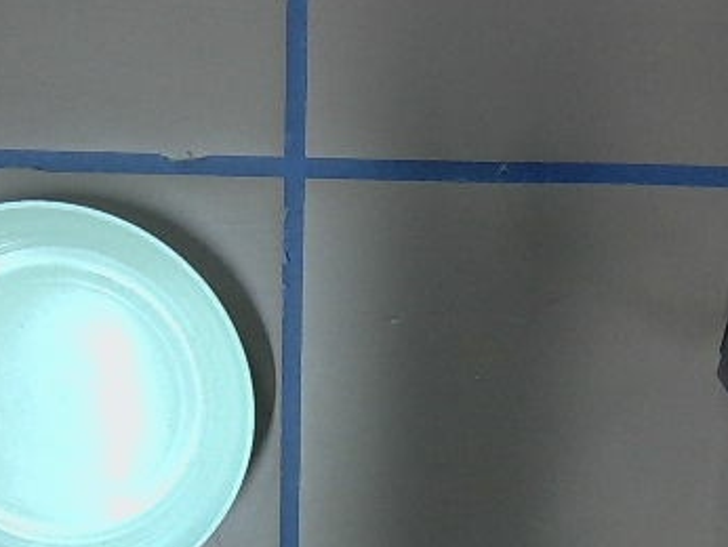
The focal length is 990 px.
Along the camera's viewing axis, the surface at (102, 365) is 0.49 m out.
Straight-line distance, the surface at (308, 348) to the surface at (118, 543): 0.14 m.
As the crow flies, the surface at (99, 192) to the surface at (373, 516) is 0.21 m.
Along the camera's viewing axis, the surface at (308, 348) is 0.49 m out.
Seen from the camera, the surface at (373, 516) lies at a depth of 0.50 m.
